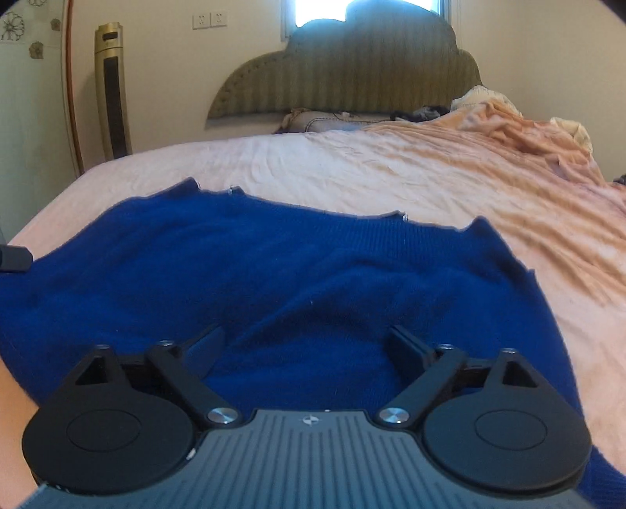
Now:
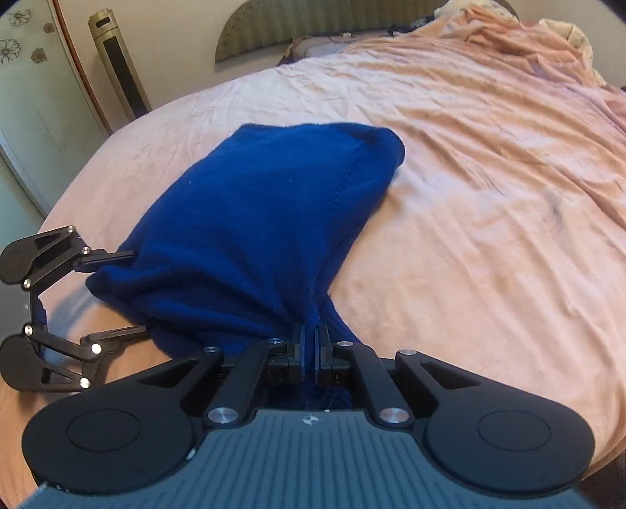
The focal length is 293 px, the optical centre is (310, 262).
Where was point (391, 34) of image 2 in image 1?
[395, 120]
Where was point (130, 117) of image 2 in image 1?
[108, 157]
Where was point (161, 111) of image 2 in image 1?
[164, 153]
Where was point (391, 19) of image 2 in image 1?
[389, 105]
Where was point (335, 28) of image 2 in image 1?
[333, 106]
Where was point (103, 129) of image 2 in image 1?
[76, 165]
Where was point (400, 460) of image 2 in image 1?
on the gripper
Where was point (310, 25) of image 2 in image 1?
[310, 98]
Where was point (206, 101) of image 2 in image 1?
[230, 155]
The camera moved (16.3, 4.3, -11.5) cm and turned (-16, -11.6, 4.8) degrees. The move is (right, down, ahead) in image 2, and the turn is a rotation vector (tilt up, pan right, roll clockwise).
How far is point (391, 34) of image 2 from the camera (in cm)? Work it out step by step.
In image 1: (395, 120)
Lens distortion: too large to triangulate
Depth by eye: about 97.7 cm
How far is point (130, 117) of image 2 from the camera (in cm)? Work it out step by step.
In image 1: (108, 157)
Lens distortion: too large to triangulate
Depth by eye: about 109.6 cm
